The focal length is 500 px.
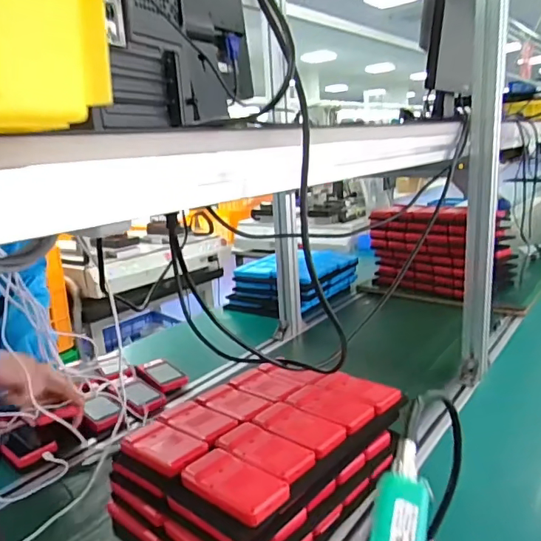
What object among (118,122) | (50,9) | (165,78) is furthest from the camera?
(165,78)

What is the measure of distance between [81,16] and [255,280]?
1.264 metres

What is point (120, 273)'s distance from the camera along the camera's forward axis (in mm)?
2154

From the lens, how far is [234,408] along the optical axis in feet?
2.369

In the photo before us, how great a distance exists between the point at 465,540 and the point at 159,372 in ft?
2.568

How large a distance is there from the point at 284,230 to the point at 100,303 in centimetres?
112.3

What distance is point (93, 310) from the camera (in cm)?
204.4

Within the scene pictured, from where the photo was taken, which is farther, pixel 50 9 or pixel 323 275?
pixel 323 275

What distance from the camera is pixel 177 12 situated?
21.15 inches

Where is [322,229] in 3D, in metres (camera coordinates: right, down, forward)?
(0.250, -0.197, 2.382)

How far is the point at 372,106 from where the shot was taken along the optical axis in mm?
2789

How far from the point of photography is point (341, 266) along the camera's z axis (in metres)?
1.600

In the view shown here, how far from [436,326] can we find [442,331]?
2.06 inches

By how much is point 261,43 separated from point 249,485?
1017 mm

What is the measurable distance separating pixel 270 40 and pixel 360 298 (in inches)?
33.44

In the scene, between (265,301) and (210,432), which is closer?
(210,432)

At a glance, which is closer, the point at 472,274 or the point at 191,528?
the point at 191,528

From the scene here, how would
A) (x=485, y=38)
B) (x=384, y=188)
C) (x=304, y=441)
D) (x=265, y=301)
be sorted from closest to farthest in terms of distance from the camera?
(x=304, y=441), (x=485, y=38), (x=265, y=301), (x=384, y=188)

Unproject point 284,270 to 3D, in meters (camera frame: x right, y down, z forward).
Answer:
(0.037, -0.001, 1.275)

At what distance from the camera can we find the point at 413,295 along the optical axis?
1648 mm

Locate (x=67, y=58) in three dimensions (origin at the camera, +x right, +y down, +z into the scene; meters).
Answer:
(-0.100, -0.105, 0.245)

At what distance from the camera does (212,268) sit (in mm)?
2616

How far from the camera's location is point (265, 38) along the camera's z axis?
1168 mm
